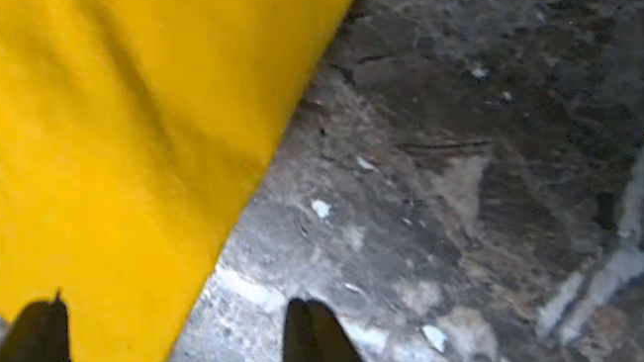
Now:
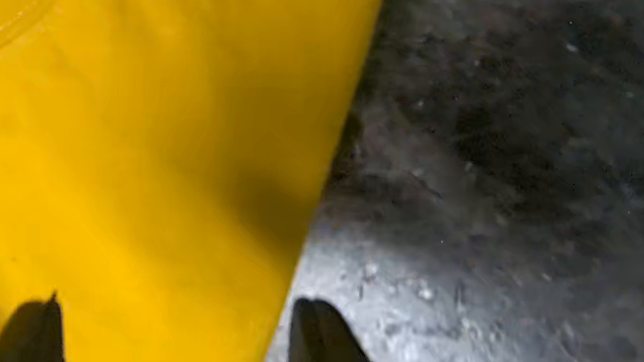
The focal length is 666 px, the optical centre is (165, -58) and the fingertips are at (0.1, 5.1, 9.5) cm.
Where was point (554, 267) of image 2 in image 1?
[576, 51]
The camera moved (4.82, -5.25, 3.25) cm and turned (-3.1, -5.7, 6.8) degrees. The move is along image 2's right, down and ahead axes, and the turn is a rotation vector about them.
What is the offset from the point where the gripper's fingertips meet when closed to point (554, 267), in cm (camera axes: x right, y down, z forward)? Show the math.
Same point in image 1: (576, 51)
Lens distortion: small
Without the rotation = (576, 51) rotated by (3.1, 5.7, -6.8) degrees = (680, -36)
Disparity in y = -36 - 267 = -303 px
Pixels from centre = -36 - (-58) = 22 px
Depth = (focal length * move down - pixels from centre * move ahead) / disparity = (666 * (-5.25) - 22 * 3.25) / (-303) = (-3496.5 - 71.5) / (-303) = -3568 / (-303) = 11.8 cm
Right of the camera ≈ 6.9 cm
Down from the camera ≈ 5.4 cm
From the fingertips = (right, down, depth) - fingertips = (6.9, 5.4, 11.8) - (0.1, 5.1, 9.5) = (6.8, 0.3, 2.3) cm
Would closing now pinch that exact spot? no
